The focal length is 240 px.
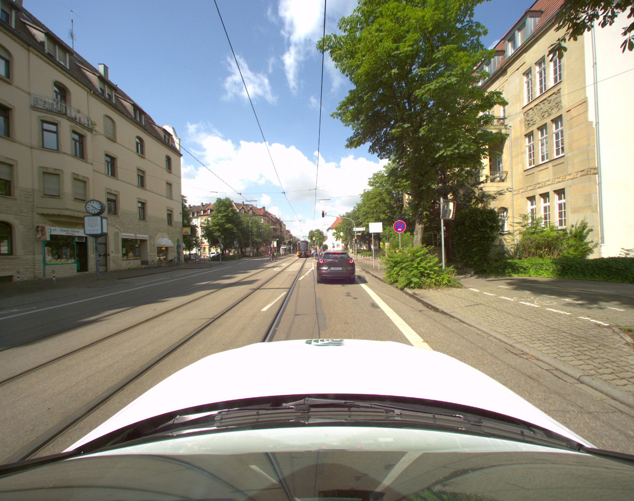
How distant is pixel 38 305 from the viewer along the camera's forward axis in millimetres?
8583

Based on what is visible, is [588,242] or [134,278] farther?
[134,278]

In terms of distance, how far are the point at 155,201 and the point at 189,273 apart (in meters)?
13.0

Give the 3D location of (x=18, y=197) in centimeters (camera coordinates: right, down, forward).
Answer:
(-1867, -312, 1461)

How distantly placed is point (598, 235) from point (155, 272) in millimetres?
30029

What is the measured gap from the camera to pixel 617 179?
11.9m

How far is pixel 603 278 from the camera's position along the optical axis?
9.45 meters

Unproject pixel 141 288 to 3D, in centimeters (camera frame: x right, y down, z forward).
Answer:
(-901, 194, 1187)

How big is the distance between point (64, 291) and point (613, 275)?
24.4m

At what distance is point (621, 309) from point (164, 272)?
2706cm

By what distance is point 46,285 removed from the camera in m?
13.2

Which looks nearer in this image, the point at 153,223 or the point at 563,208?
the point at 563,208

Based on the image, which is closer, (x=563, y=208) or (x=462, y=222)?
(x=462, y=222)

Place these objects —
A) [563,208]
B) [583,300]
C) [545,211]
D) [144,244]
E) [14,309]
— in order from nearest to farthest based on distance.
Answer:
[583,300] → [14,309] → [563,208] → [545,211] → [144,244]

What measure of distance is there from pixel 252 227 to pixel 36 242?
2146 inches

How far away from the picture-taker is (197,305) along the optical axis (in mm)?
6942

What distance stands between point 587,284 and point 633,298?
2614 millimetres

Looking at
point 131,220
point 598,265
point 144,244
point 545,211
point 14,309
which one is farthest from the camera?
point 144,244

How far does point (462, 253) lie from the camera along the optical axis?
1197 centimetres

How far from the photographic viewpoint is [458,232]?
12.0 meters

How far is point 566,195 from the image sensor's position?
1295 cm

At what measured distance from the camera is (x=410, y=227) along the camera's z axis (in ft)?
49.4

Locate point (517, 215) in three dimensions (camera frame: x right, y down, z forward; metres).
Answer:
(13.31, -2.28, 16.09)
